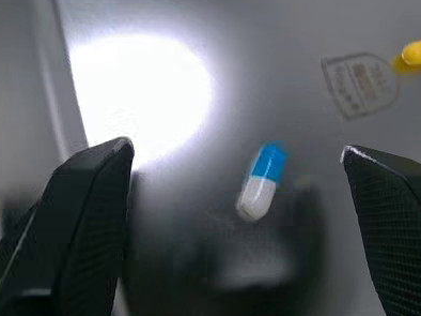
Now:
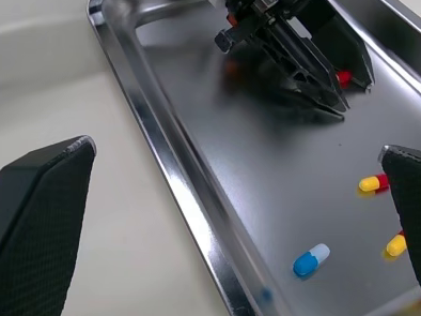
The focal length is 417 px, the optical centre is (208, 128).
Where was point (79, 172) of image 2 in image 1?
on the gripper
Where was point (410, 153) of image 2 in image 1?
on the gripper
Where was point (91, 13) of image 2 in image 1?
out of view
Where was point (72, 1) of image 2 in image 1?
out of view
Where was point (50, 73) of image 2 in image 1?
out of view
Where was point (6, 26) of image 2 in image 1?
out of view
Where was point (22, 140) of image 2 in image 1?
out of view
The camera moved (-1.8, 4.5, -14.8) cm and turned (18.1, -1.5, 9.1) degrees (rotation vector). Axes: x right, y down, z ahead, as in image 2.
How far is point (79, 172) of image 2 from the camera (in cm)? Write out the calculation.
Same point in image 1: it moves with the camera, so can't triangulate
Depth by eye ≈ 9.1 cm
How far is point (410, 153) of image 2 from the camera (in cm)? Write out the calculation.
Same point in image 1: it moves with the camera, so can't triangulate
Depth by eye ≈ 9.3 cm
